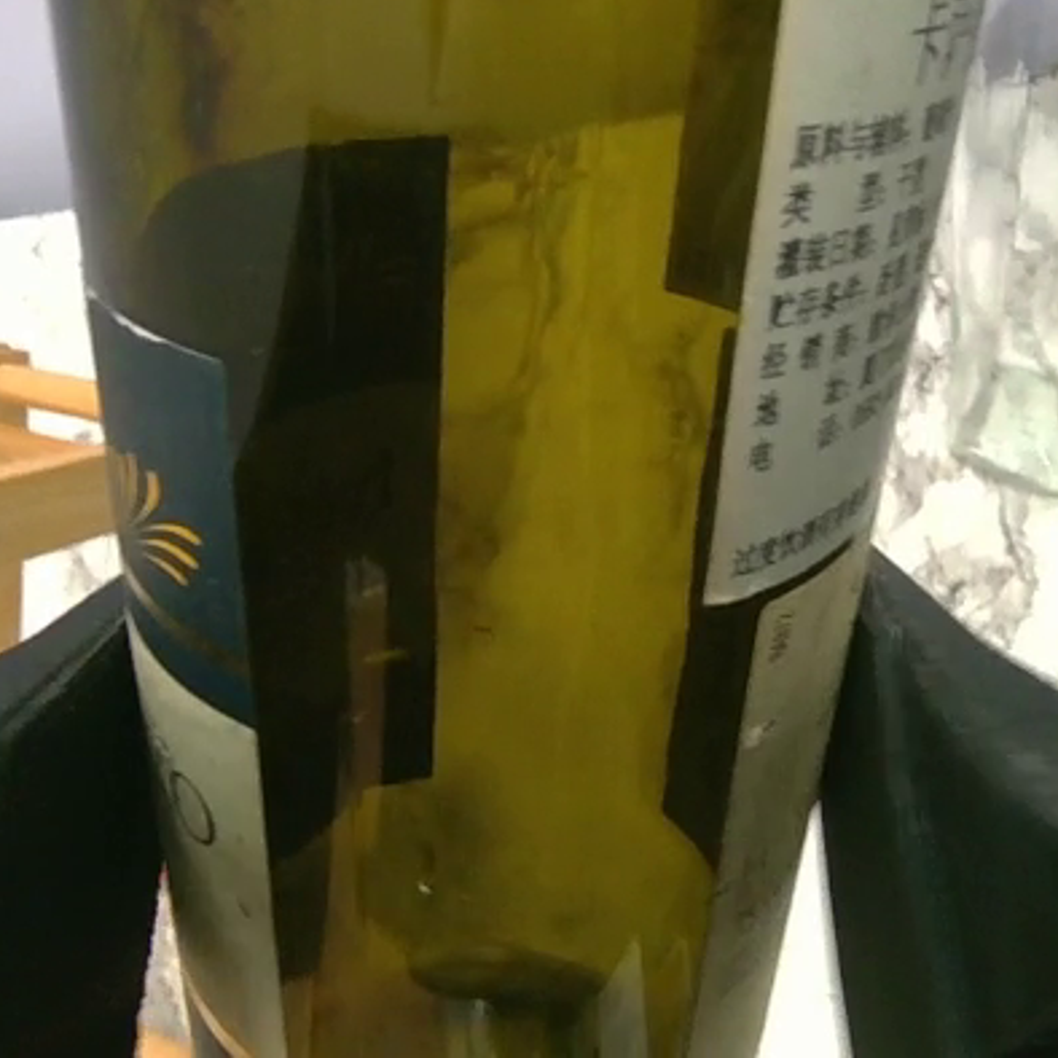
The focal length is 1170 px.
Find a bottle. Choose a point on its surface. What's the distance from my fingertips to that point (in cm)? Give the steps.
Where the fingertips would meet: at (509, 575), depth ~ 14.9 cm
Bottle: at (511, 25), depth ~ 6.3 cm
Ahead = object depth - fingertip depth = 6.3 - 14.9 = -8.6 cm
Right of the fingertips ~ 0.4 cm
Down from the fingertips ~ -4.1 cm
Straight-line distance = sqrt(ahead**2 + right**2 + down**2) = sqrt((-8.6)**2 + 0.4**2 + (-4.1)**2) = 9.5 cm
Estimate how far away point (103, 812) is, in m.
0.09
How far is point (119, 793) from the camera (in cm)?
9.0
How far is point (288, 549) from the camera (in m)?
0.08
